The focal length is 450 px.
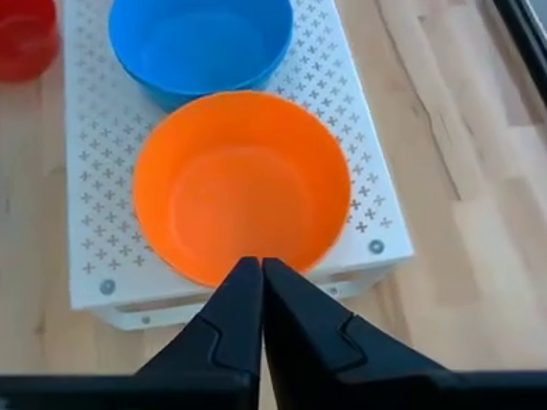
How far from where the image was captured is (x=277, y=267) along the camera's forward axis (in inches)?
3.92

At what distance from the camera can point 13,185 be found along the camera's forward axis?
0.43 meters

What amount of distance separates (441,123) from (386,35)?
0.12 m

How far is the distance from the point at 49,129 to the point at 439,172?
1.324 feet

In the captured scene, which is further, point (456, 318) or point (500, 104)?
point (500, 104)

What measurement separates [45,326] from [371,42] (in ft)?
1.48

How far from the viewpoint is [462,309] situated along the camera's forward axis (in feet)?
1.39

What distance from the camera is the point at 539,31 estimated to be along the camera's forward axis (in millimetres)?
537

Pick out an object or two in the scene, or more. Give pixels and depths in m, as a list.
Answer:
- orange bowl (241,189): 0.276 m

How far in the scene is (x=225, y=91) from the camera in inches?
10.08

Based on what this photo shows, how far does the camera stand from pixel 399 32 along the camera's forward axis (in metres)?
0.54

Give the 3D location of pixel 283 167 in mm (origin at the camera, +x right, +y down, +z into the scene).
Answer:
(5, -23, 280)

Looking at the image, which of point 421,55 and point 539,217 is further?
point 421,55

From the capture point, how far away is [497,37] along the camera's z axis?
1.787 ft

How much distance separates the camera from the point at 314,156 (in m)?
0.27

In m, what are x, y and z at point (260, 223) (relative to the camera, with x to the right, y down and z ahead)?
(-0.008, 0.011, 0.273)

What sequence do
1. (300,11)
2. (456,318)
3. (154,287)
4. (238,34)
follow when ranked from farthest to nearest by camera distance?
(456,318), (300,11), (238,34), (154,287)

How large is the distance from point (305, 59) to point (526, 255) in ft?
0.92
